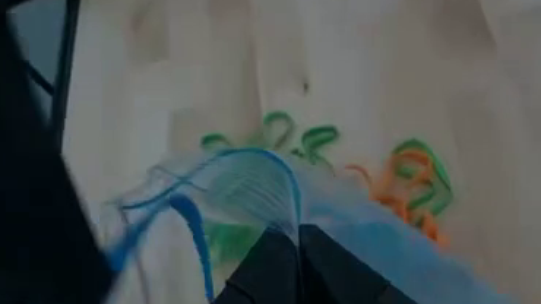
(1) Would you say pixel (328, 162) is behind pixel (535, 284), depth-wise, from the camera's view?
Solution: yes
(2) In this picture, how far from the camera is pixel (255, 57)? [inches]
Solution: roughly 15.8 inches
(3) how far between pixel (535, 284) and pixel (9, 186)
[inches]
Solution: roughly 10.5 inches
